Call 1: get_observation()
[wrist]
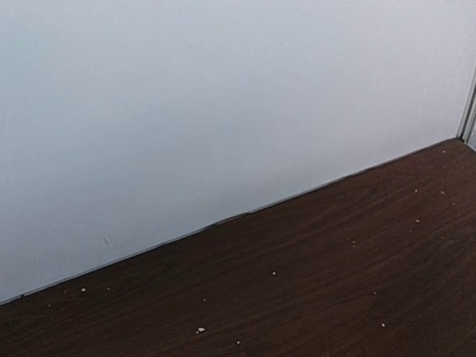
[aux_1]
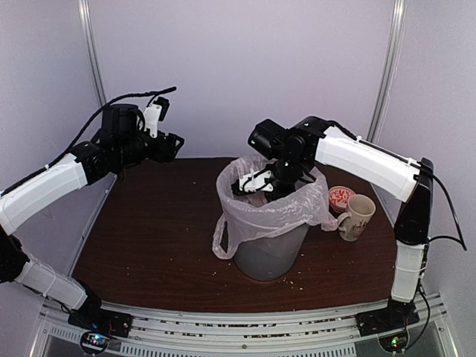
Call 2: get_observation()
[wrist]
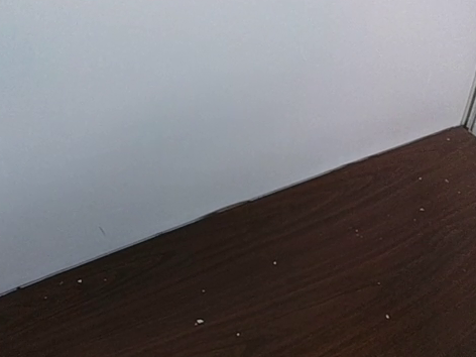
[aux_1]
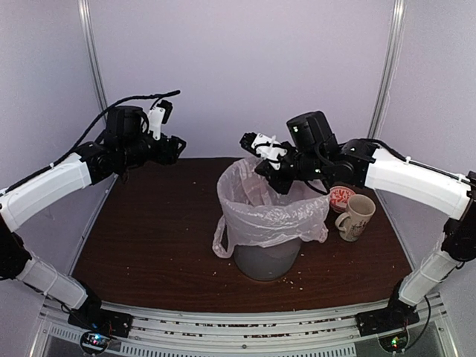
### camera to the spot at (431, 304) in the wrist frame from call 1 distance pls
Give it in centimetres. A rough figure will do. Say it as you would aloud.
forty-two centimetres

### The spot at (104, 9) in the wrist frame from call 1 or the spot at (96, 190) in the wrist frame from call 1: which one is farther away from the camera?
the spot at (96, 190) in the wrist frame from call 1

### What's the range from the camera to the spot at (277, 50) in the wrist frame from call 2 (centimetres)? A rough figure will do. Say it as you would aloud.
forty-six centimetres

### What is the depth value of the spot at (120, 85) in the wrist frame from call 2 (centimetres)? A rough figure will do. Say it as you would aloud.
forty centimetres

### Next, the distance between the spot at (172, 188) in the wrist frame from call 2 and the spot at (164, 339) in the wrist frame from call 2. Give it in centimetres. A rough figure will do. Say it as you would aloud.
twenty-three centimetres

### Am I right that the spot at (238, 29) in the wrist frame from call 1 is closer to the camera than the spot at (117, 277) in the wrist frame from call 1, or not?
yes

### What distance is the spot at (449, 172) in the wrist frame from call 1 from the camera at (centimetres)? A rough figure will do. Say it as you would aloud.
sixty-four centimetres

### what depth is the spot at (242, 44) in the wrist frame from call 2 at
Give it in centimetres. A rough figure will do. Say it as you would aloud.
forty-four centimetres

